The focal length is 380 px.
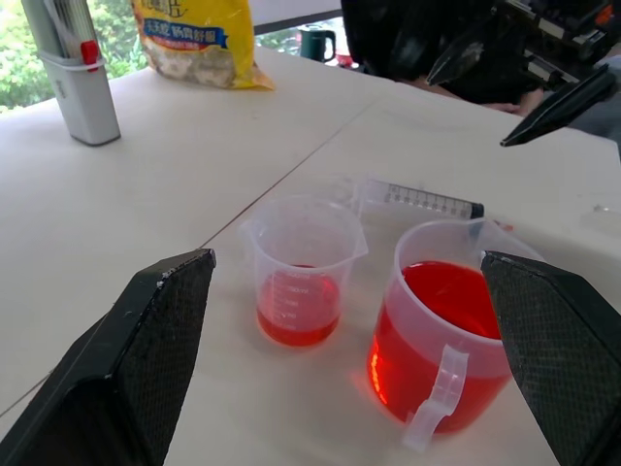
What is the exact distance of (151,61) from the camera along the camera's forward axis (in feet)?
2.055

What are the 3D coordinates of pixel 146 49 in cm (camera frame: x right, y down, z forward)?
(-27.1, -30.5, 61.9)

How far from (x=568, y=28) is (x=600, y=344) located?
0.252 meters

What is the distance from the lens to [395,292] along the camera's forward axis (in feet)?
0.665

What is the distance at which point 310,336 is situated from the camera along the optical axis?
0.267 m

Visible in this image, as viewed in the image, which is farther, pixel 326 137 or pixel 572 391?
pixel 326 137

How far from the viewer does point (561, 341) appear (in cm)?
7.0

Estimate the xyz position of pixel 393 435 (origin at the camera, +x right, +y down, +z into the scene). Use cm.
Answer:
(4.9, 11.8, 22.5)

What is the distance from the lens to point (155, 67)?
0.628 m

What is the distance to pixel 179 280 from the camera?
0.077 meters

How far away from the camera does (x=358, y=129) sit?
0.546 m

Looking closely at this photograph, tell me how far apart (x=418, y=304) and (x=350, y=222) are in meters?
0.095

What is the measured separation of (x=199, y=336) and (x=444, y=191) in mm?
385

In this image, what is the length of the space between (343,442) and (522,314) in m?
0.174

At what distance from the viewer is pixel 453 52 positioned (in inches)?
10.73

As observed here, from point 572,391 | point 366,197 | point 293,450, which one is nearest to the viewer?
point 572,391

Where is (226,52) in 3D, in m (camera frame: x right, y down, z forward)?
(-0.132, -0.284, 0.587)

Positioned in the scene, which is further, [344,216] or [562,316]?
[344,216]

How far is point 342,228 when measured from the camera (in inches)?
10.74

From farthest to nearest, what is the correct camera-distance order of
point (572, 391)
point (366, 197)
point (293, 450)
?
point (366, 197), point (293, 450), point (572, 391)

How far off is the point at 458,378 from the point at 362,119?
47.0cm

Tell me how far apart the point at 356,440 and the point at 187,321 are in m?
0.181
